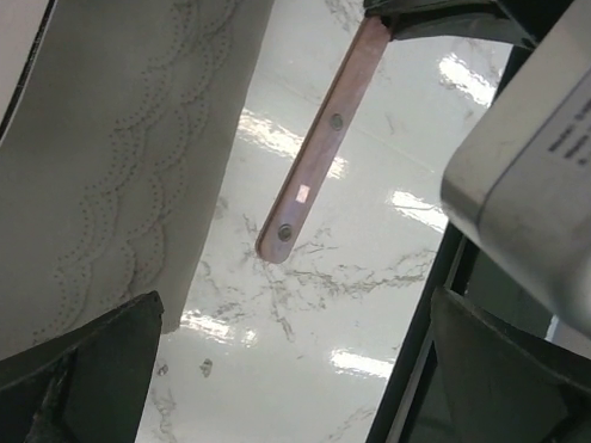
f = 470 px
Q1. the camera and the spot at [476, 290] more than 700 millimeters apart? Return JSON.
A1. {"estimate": false}

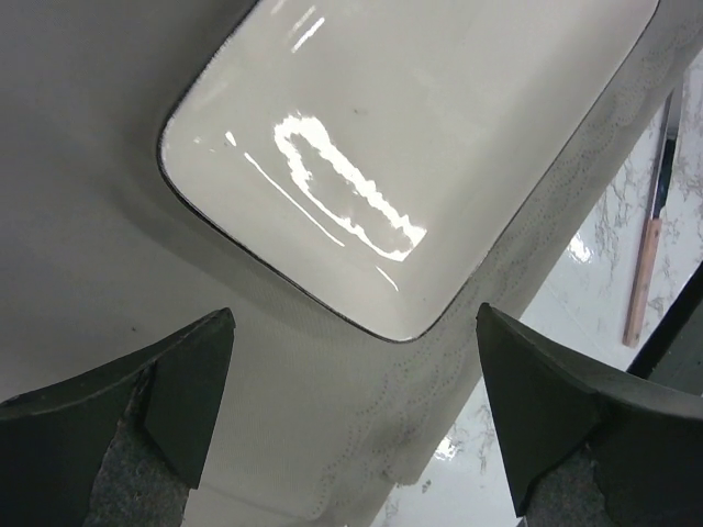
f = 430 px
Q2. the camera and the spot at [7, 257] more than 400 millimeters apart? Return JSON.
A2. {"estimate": false}

